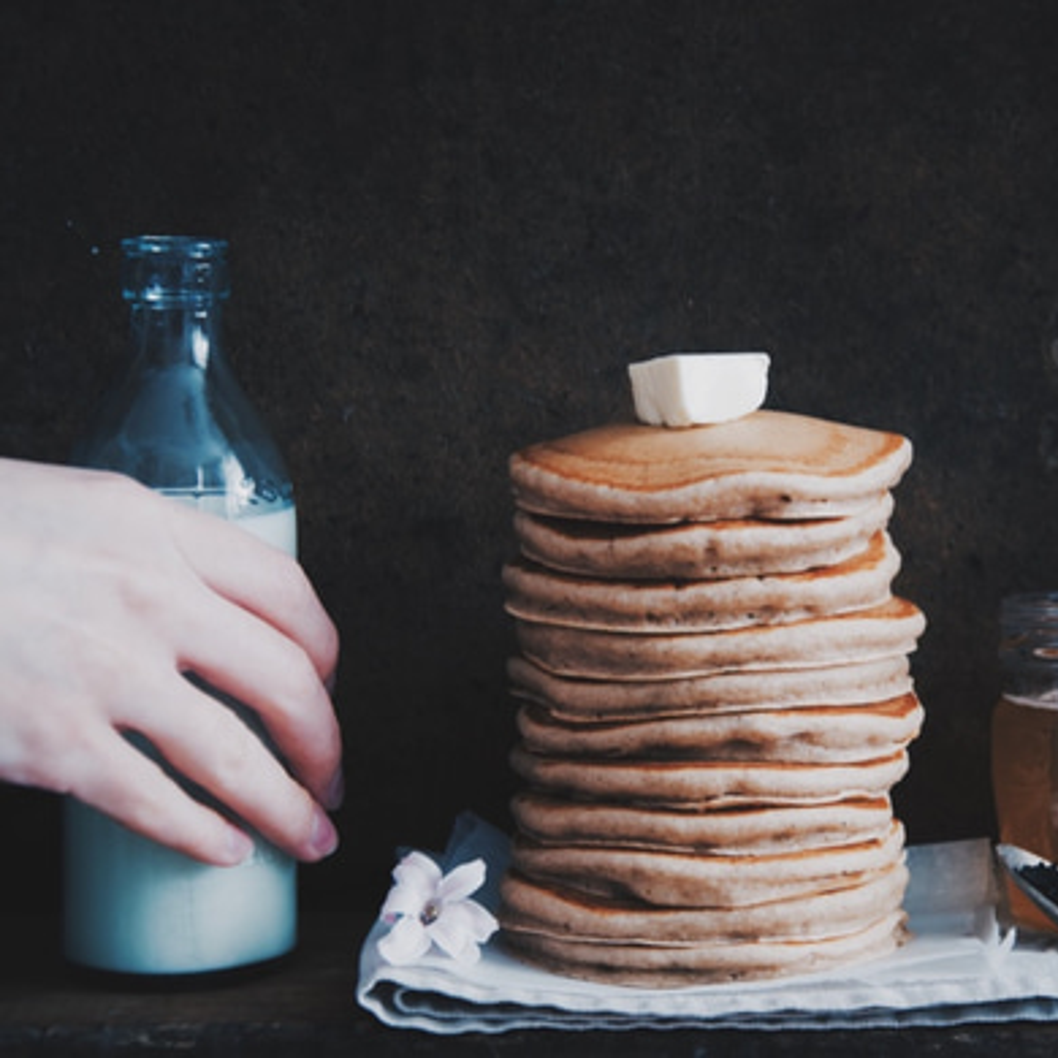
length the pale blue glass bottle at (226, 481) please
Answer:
0.221 meters end to end.
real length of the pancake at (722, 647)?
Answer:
Around 0.113 meters, longest side.
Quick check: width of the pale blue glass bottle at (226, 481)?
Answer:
It's about 0.071 meters across.
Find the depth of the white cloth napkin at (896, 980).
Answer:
The camera is 0.789 meters from the white cloth napkin at (896, 980).
